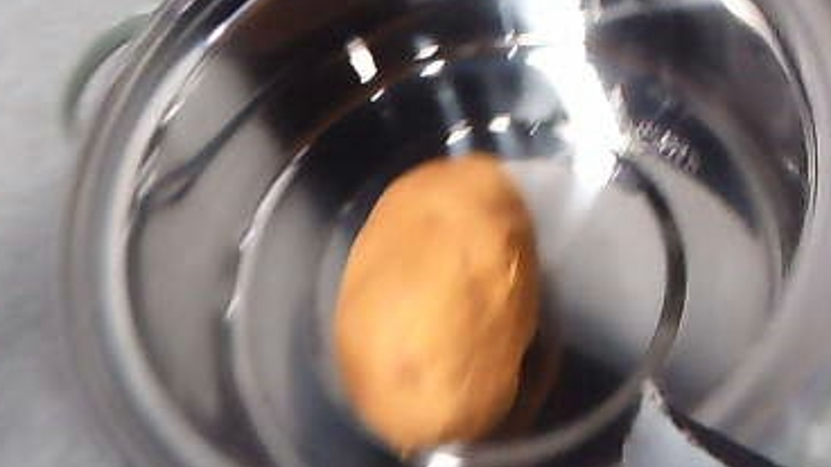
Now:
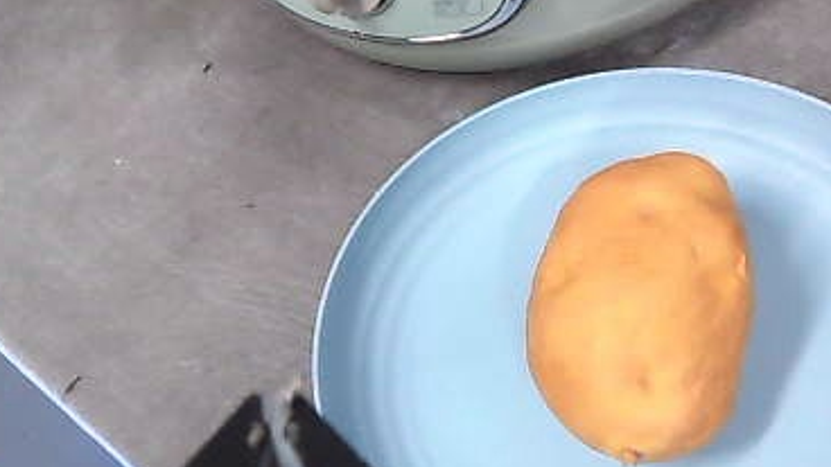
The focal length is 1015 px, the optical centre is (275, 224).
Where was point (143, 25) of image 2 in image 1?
[86, 435]
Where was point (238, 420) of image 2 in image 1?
on the gripper
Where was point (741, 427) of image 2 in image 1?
out of view
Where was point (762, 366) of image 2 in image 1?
out of view
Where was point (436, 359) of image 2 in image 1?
out of view
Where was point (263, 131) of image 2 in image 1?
out of view
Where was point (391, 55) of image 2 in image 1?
out of view
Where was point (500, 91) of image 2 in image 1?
out of view
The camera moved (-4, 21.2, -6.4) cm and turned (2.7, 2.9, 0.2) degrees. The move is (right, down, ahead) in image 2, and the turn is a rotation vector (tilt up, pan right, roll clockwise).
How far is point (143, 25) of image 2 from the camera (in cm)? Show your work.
Same point in image 1: (86, 435)
Lens distortion: small
With the camera's turn undone = (86, 435) rotated by (-2.7, -2.9, -0.2) degrees = (31, 489)
Disparity in y = 489 - 25 = 464 px
Pixels from centre = 489 - 224 = 265 px
Depth = (focal length * move down - pixels from centre * move ahead) / disparity = (1015 * 21.2 - 265 * (-6.4)) / 464 = (21518 - (-1696)) / 464 = 23214 / 464 = 50.0 cm
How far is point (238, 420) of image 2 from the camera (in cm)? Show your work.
Same point in image 1: it moves with the camera, so can't triangulate
Depth by eye ~ 12.0 cm
